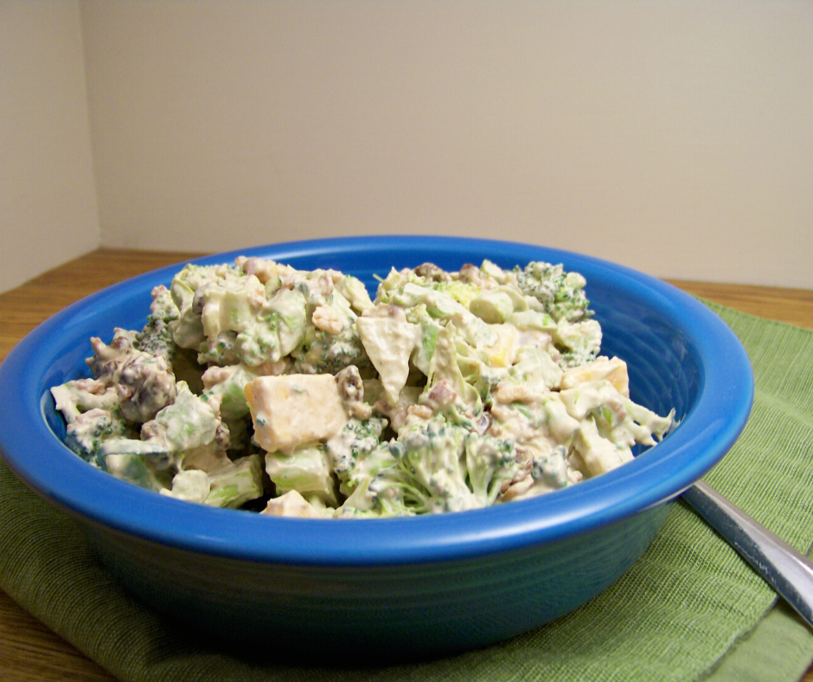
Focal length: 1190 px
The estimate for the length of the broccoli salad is 14 cm.
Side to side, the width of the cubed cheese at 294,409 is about 2 cm.
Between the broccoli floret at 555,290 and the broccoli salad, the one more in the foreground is the broccoli salad.
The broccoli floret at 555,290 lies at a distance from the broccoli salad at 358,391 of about 8 cm.
